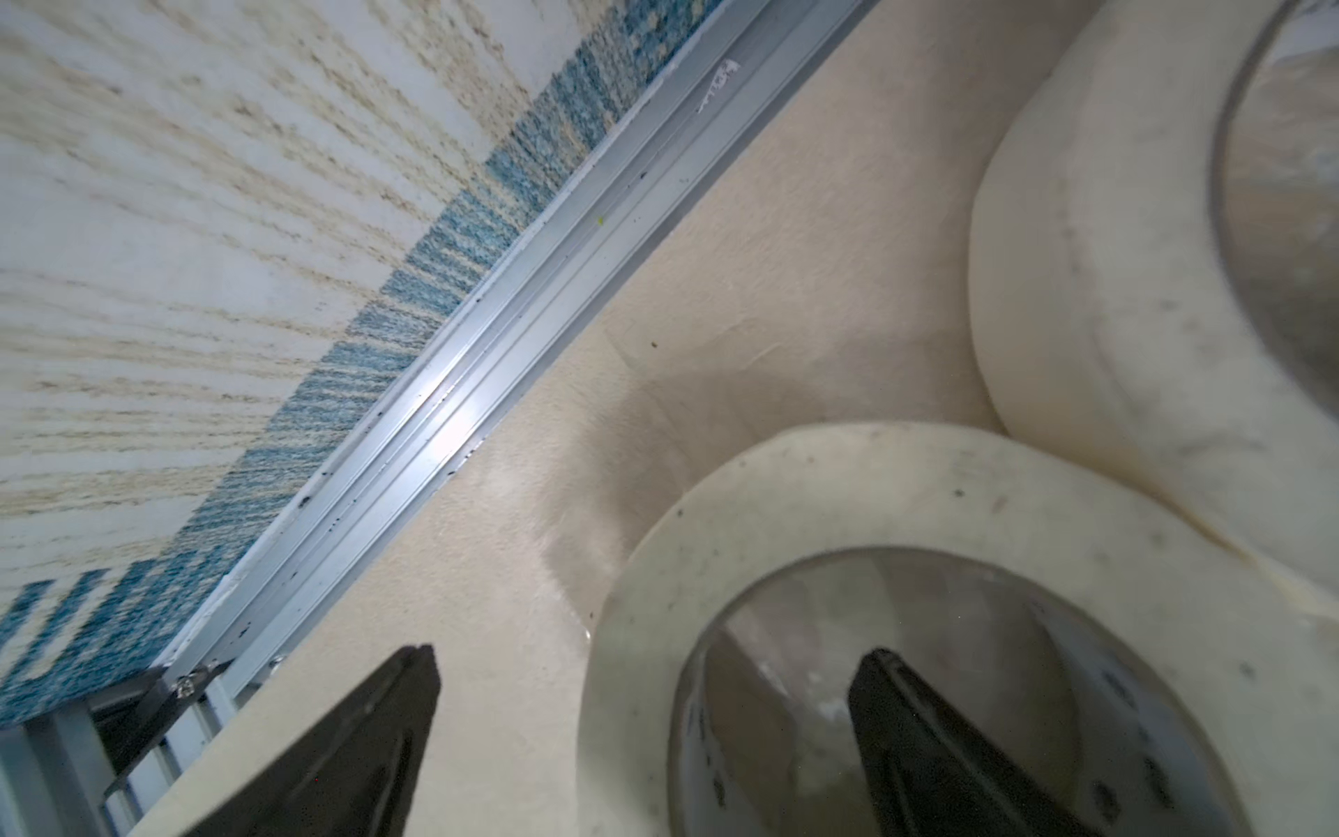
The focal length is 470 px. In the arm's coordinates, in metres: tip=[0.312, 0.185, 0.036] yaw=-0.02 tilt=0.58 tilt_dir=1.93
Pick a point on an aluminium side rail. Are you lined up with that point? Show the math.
Aluminium side rail: pixel (470, 406)
Going straight down, the gripper lands at: (670, 630)
Gap right in the picture ≈ -0.092 m
Gap up in the picture ≈ 0.057 m
Picture right, in the arm's axes = (cos(yaw), sin(yaw)) = (cos(-0.02), sin(-0.02)) = (1.000, -0.020)
Picture up, in the arm's axes = (-sin(yaw), cos(yaw)) = (0.020, 1.000)
Move = gap right × picture right + gap up × picture up = -0.092 × (1.000, -0.020) + 0.057 × (0.020, 1.000) = (-0.091, 0.059) m
Goal = tip + move = (0.312, 0.185) + (-0.091, 0.059) = (0.221, 0.244) m
Length of the move = √((-0.091)² + 0.059²) = 0.108 m
Lined up (within 0.02 m)? 0.108 ≥ 0.02, so no
